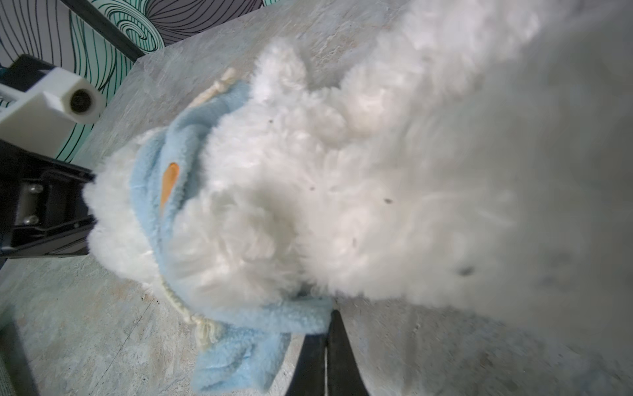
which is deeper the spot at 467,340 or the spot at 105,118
Probably the spot at 105,118.

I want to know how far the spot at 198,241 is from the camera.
Maybe 8.0 centimetres.

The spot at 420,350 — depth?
The camera is 13.8 centimetres from the spot at 420,350.

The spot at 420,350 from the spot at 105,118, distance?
Around 74.8 centimetres, point to point.

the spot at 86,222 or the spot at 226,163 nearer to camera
It looks like the spot at 226,163 is nearer.

